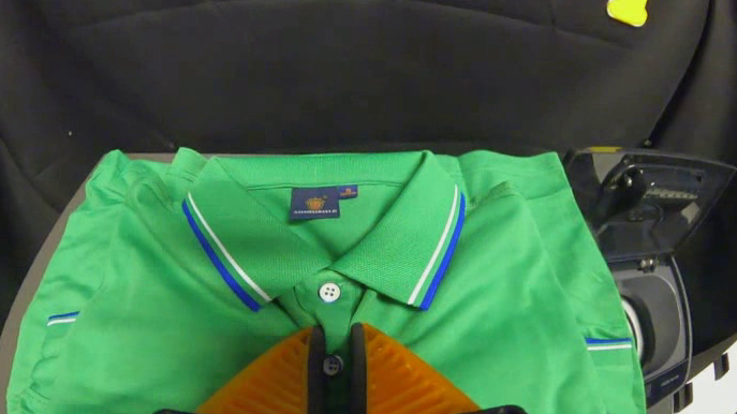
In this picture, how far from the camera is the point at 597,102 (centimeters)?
71.8 cm
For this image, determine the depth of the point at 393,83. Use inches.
25.3 in
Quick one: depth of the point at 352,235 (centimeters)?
21.3 cm
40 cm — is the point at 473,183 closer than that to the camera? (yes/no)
yes
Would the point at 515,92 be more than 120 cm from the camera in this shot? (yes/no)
no
